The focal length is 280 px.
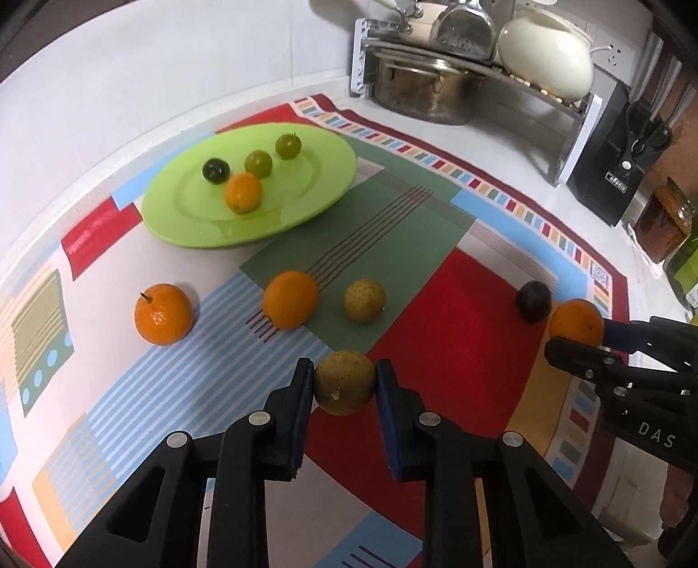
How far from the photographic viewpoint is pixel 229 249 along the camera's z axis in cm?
20.1

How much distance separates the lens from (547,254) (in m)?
0.22

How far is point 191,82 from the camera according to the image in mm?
237

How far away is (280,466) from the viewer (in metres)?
0.06

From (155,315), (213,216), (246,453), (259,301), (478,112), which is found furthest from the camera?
(478,112)

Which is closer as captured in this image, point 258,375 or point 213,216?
point 258,375

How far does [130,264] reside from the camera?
0.19 m

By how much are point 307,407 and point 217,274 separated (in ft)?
0.45

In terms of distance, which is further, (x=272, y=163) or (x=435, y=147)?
(x=435, y=147)

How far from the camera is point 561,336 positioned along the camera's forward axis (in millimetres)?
128

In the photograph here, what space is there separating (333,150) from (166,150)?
0.685 ft

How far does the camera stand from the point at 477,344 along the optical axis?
0.543 ft

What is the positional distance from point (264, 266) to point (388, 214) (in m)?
0.11

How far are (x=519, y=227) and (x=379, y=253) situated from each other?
160 mm

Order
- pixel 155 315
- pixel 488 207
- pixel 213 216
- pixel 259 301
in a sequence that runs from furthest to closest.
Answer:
pixel 488 207, pixel 213 216, pixel 259 301, pixel 155 315

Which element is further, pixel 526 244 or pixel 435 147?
pixel 435 147

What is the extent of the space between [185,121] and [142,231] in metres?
0.16

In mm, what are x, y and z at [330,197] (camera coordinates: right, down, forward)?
(-15, -69, 213)

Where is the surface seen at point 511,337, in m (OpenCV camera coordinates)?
(0.114, 0.037, 0.169)

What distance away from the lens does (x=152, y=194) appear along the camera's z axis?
218mm

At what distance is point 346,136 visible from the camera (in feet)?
1.06

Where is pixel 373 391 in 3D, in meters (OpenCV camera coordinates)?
(0.010, 0.043, 0.106)

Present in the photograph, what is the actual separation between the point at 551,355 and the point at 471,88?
42.3 centimetres
